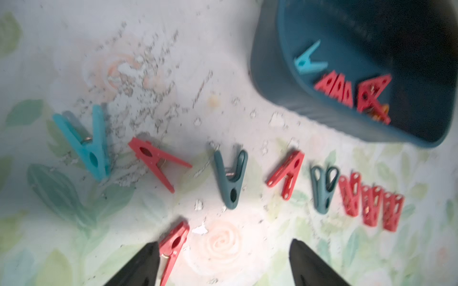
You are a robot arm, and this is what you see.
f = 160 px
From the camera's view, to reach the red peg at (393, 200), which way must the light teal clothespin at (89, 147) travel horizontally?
Right.
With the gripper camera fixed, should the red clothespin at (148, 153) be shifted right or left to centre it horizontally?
Right.
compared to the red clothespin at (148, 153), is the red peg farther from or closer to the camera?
Farther.
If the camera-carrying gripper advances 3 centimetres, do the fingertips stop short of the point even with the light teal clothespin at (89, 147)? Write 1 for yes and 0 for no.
1
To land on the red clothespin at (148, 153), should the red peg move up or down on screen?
Up.
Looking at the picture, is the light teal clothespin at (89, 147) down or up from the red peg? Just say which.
Up.
